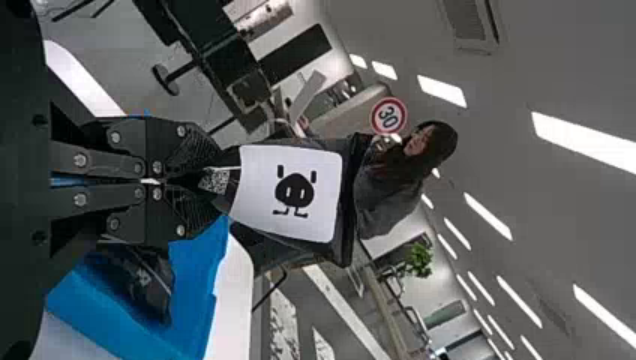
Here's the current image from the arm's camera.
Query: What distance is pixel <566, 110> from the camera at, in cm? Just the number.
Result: 244.1
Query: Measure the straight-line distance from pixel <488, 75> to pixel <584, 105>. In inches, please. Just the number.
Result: 39.6
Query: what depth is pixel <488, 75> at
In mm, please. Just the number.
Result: 3124
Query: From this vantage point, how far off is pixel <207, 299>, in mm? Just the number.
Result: 446
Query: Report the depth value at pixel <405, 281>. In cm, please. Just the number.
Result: 777.8
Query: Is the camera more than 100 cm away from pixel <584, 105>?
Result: Yes
